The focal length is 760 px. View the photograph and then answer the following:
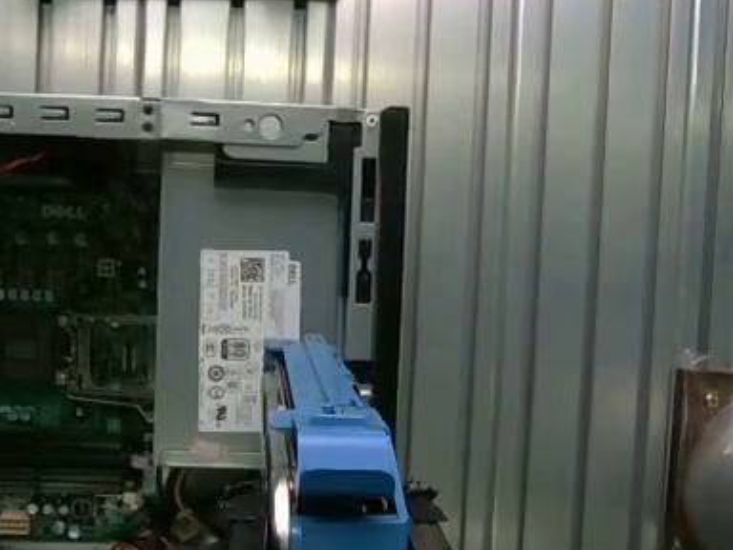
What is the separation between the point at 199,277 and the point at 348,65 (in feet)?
0.723

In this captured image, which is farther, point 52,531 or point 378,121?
point 52,531

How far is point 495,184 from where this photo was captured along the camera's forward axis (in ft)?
1.646

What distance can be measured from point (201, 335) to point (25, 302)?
0.179 metres

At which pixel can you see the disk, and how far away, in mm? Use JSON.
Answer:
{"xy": [342, 545], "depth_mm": 136}

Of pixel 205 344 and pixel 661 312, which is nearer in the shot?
pixel 205 344

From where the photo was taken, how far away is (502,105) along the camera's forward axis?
19.64 inches

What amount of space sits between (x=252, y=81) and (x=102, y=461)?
253 mm

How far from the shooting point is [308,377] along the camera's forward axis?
0.639 feet

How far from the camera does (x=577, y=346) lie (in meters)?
0.519

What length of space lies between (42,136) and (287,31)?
0.724ft

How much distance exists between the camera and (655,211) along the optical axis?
1.711ft

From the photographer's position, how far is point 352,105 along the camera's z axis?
18.95 inches

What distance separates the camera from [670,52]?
0.517 m

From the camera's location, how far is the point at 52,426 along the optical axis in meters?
0.442

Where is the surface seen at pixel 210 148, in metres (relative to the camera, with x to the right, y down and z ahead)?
(-0.064, -0.052, 0.306)

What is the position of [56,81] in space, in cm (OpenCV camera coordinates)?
(-19.3, -12.1, 44.7)

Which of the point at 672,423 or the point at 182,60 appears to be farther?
the point at 672,423
